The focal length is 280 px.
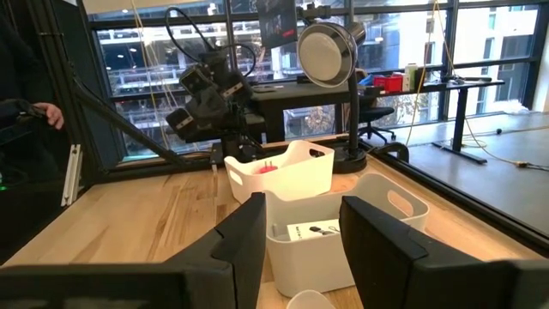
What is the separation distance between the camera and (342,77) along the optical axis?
0.55 m

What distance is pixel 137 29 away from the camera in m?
3.10

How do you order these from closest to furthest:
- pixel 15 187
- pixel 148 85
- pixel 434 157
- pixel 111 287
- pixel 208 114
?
1. pixel 111 287
2. pixel 208 114
3. pixel 15 187
4. pixel 434 157
5. pixel 148 85

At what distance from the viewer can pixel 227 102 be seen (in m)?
0.58

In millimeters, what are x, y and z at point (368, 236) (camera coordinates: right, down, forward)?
(25, 22, 77)

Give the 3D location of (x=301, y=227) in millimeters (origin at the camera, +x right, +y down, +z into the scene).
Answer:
(32, 100, 385)

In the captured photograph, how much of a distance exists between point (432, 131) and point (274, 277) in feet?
12.57

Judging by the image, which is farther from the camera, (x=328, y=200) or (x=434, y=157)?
(x=434, y=157)

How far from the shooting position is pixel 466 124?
11.962 feet

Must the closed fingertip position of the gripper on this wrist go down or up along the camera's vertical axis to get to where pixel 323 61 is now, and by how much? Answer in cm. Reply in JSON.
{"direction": "up", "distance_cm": 20.5}

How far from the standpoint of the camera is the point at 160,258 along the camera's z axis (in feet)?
1.31

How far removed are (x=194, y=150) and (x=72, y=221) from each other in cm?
38.9

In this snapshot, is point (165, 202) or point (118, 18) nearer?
point (165, 202)

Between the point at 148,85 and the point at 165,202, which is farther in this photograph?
the point at 148,85

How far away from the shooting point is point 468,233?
40.3 centimetres

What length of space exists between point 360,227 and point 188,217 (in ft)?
1.58

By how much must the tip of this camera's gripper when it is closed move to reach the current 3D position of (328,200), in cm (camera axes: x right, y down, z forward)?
(6.7, 5.2, 32.5)

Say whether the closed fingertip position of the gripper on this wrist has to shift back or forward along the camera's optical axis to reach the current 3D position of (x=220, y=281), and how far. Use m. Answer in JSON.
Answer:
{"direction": "back", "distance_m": 0.058}

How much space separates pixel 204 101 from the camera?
575 mm

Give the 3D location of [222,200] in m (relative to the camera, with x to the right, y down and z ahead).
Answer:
(-0.116, 0.092, 0.572)

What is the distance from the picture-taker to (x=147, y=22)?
10.222 feet

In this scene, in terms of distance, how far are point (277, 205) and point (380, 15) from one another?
3659 mm

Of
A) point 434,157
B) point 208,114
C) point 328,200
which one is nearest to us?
point 328,200

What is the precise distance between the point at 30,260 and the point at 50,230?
0.09 meters

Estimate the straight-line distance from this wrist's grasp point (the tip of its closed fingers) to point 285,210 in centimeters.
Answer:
31.7

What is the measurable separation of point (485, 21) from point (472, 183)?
2.45 metres

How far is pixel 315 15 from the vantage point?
135.7cm
